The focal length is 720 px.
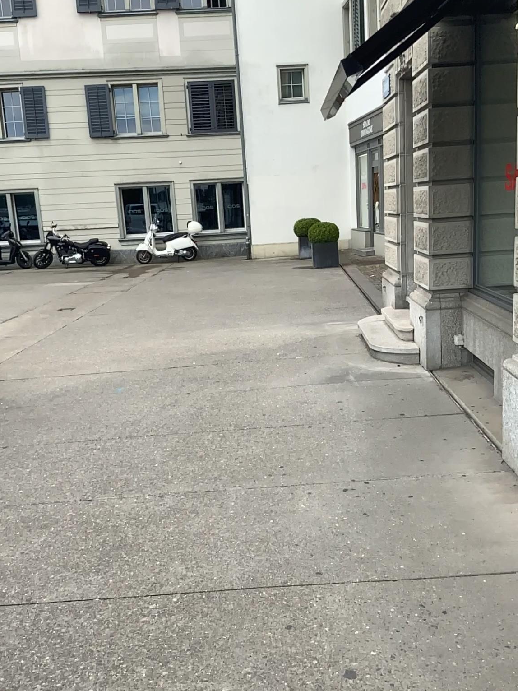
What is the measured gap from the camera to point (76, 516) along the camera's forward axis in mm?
4011

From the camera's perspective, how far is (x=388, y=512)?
3740mm

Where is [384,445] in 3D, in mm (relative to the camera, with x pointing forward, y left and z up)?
(4756, -834, -661)

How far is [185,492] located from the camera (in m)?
4.24

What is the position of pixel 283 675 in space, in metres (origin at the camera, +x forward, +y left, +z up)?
(2.53, -0.09, -1.16)

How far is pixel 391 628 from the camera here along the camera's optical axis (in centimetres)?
275

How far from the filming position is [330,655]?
2619 millimetres

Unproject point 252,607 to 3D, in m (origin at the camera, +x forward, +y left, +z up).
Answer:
(2.97, 0.02, -1.08)

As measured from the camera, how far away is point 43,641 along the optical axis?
9.37 feet

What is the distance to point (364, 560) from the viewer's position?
327 cm

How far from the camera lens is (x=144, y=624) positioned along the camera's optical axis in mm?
2908

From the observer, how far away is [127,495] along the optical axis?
4.25 meters
